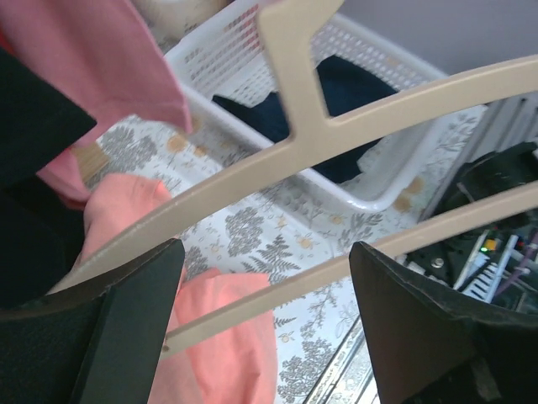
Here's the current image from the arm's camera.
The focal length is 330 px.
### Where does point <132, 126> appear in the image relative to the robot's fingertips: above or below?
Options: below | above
above

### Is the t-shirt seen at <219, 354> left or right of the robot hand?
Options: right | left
left

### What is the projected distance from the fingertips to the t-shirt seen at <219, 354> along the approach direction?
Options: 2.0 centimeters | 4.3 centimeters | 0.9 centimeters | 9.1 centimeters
2.0 centimeters

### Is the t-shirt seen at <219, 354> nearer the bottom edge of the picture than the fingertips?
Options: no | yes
yes

